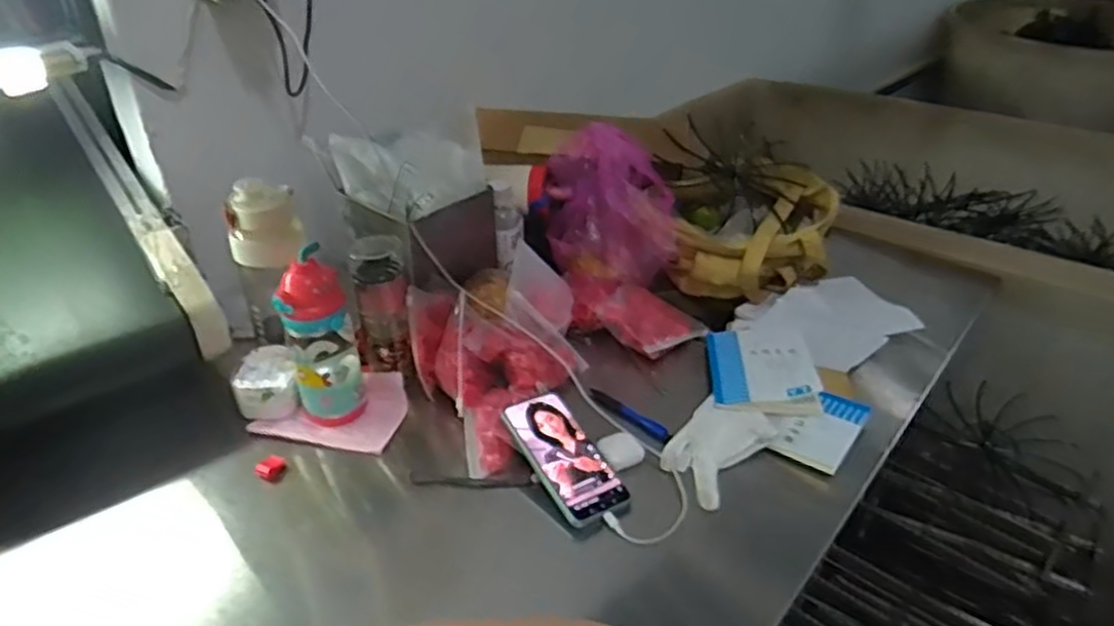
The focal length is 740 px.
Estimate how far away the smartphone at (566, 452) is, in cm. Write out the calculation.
Edges: (520, 401), (601, 517)
True size across the view ≈ 15.2 cm
Size in the image = sqrt((601 - 520)^2 + (517 - 401)^2) = 141 px
Distance = focal length * true size / size in the image = 740 * 15.2 / 141 = 79.8 cm
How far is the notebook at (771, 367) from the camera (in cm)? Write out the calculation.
Edges: (709, 373), (818, 373)
True size across the view ≈ 13.8 cm
Size in the image = 818 - 709 = 109 px
Distance = focal length * true size / size in the image = 740 * 13.8 / 109 = 93.7 cm
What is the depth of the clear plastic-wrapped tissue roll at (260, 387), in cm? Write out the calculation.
Edges: (264, 345), (264, 420)
True size across the view ≈ 9.4 cm
Size in the image = 420 - 345 = 75 px
Distance = focal length * true size / size in the image = 740 * 9.4 / 75 = 92.7 cm
